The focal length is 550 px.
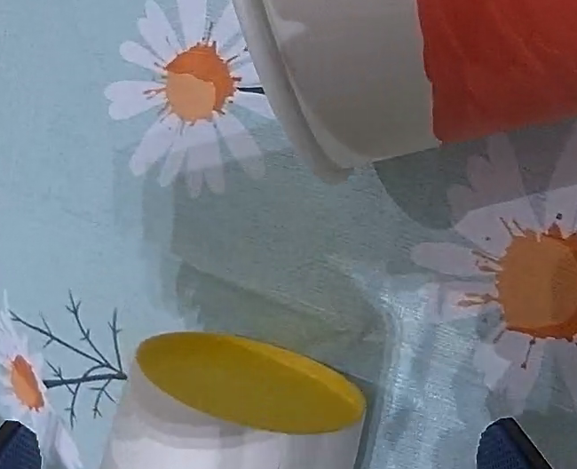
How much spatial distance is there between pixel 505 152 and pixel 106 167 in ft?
0.379

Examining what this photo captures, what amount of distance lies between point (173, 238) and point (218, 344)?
0.035 metres

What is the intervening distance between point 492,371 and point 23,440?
0.354 ft

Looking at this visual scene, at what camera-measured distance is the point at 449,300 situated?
126 mm

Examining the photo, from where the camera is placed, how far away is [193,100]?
0.148 m

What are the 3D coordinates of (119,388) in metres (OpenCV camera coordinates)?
(-0.056, 0.051, 0.171)

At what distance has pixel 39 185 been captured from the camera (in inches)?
6.94

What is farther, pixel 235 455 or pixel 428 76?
pixel 235 455

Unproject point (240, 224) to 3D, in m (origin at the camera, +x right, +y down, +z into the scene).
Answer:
(-0.013, -0.003, 0.146)

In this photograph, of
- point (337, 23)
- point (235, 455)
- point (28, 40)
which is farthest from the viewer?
point (28, 40)

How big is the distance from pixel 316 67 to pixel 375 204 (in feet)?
0.212

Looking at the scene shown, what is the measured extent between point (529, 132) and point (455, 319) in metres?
0.047

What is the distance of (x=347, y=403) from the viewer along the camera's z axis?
0.415 ft

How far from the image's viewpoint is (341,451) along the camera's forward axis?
4.54 inches

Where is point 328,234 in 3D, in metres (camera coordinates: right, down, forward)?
(0.010, 0.000, 0.137)

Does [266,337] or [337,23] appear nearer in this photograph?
[337,23]

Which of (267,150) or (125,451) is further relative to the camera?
(267,150)

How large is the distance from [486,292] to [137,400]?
84 millimetres

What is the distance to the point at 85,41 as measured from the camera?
16.2 centimetres

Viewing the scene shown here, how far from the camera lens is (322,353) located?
0.141 m

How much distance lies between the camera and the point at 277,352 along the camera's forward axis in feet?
0.465

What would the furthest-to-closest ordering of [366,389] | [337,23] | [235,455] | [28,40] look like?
[28,40] > [366,389] > [235,455] > [337,23]

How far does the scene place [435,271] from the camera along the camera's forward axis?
127 mm
